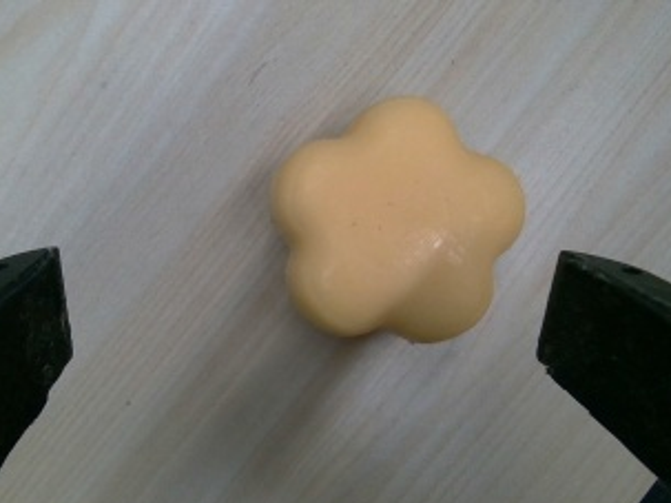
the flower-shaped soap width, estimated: 6.1 cm.
